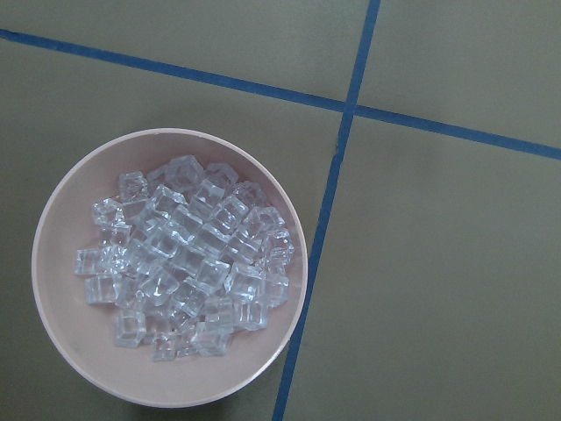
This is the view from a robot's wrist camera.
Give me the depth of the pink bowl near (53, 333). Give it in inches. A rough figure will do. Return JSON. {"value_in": 12}
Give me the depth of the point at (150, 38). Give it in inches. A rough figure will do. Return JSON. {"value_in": 15}
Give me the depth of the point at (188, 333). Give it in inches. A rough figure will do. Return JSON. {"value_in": 14}
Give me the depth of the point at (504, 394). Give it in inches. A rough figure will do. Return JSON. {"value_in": 15}
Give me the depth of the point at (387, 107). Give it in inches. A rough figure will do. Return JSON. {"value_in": 15}
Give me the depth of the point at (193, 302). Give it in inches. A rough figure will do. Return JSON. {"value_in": 13}
